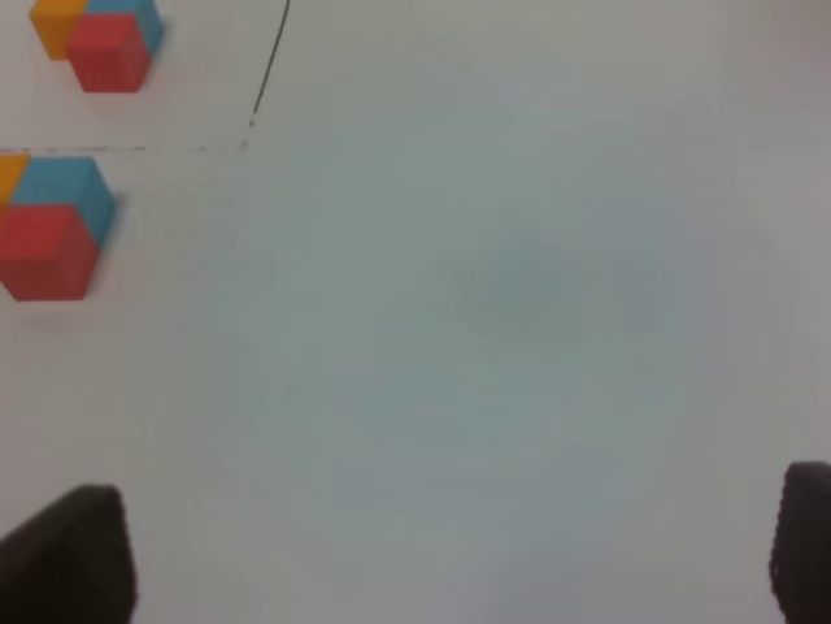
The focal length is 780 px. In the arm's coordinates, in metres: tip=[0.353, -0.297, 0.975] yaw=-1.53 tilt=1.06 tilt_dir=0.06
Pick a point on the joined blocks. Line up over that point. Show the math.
Joined blocks: at (52, 233)
Spot straight below the gripper: below the picture
Gap right in the picture ≈ -0.211 m
Gap up in the picture ≈ 0.260 m
Picture right, in the arm's axes = (cos(yaw), sin(yaw)) = (cos(-1.53), sin(-1.53)) = (0.041, -0.999)
Picture up, in the arm's axes = (-sin(yaw), cos(yaw)) = (0.999, 0.041)
Move = gap right · picture right + gap up · picture up = -0.211 · (0.041, -0.999) + 0.260 · (0.999, 0.041) = (0.251, 0.221) m
Target = tip + move = (0.353, -0.297) + (0.251, 0.221) = (0.604, -0.076) m
Length of the move = √(0.251² + 0.221²) = 0.334 m
Lined up to begin with (within 0.02 m)? 0.334 ≥ 0.02, so no
